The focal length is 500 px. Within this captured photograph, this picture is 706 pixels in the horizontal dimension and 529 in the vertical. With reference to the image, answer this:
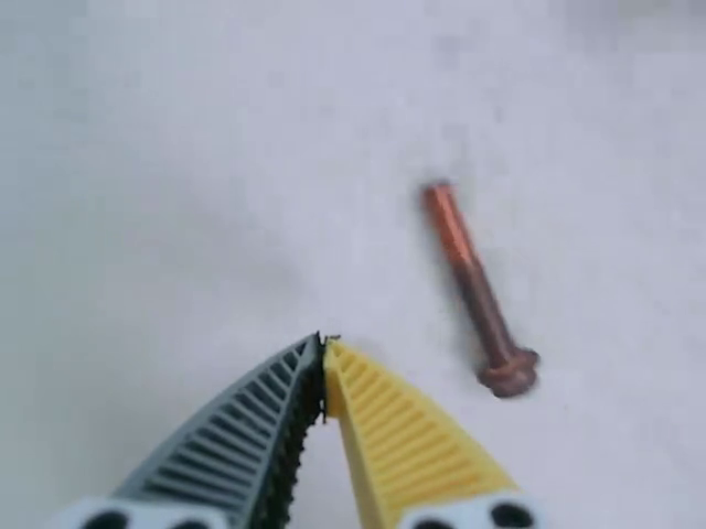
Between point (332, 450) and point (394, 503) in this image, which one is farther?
point (332, 450)

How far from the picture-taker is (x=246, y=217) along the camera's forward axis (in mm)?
174

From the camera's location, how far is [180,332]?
186 millimetres

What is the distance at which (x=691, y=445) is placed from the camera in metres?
0.173

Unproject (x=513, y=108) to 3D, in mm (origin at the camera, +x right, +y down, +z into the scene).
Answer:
(50, -49, 156)

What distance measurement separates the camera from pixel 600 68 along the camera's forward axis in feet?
0.496

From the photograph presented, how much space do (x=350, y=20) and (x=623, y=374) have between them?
0.484 ft

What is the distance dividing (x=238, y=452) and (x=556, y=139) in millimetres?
130

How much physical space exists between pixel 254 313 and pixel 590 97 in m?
0.132

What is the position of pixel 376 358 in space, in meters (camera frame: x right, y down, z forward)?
(0.008, 0.033, 0.179)

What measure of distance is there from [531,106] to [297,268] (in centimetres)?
9.3

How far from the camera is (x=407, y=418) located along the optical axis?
0.098 metres

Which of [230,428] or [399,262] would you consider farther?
[399,262]

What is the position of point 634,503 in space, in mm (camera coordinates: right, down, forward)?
(101, 86, 180)

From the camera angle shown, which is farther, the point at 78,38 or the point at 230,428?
the point at 78,38

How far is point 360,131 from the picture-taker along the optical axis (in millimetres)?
163

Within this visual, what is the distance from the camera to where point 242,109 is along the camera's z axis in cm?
16.7

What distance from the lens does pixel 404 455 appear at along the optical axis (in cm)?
8.9

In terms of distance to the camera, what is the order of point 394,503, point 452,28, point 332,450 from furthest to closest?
point 332,450
point 452,28
point 394,503

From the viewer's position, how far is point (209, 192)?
174 millimetres

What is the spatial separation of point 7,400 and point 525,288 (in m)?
0.206

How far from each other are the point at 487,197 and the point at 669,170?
0.180ft

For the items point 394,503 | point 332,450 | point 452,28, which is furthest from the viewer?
point 332,450
